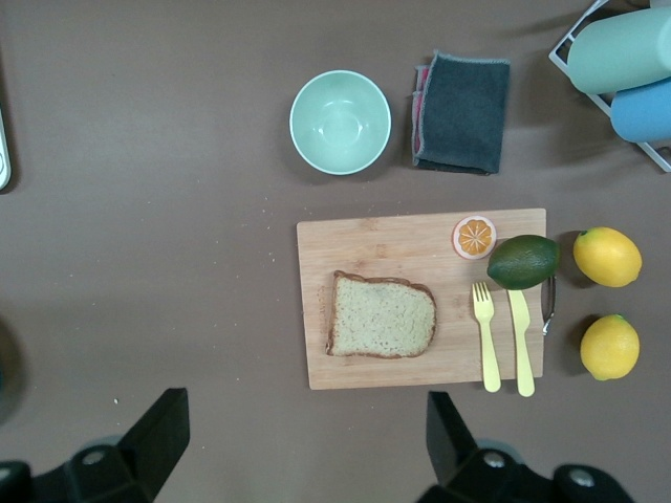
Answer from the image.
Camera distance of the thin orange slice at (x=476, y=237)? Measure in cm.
53.3
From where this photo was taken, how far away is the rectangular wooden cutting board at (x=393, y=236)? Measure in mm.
541
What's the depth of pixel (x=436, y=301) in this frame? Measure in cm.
55.3
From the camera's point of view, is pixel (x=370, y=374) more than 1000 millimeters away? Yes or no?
no
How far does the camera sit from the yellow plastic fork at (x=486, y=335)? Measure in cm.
55.5
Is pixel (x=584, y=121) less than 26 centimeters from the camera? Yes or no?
no
